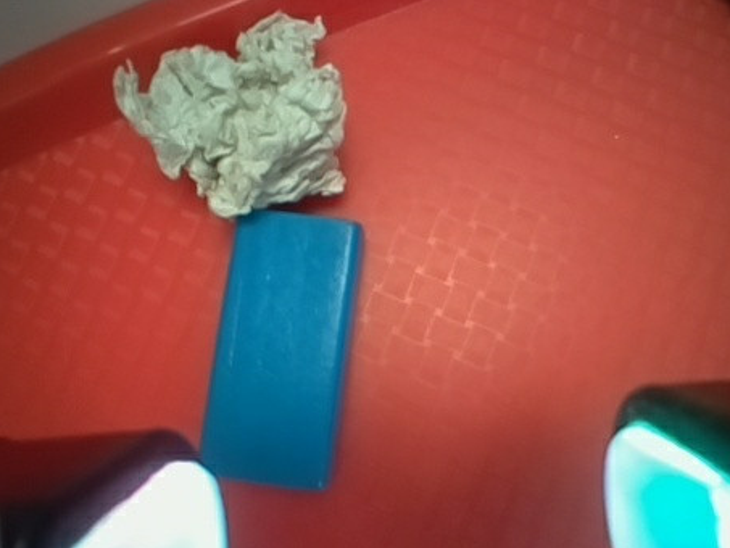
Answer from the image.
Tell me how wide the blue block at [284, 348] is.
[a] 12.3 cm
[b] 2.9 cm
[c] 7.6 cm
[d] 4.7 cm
[b] 2.9 cm
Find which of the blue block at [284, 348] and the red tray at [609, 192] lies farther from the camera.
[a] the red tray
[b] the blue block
[a] the red tray
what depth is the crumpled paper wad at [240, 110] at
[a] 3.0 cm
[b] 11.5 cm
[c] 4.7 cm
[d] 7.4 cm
[b] 11.5 cm
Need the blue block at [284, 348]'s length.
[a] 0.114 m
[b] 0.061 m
[b] 0.061 m
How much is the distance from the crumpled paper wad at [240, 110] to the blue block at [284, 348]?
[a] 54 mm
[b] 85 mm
[a] 54 mm
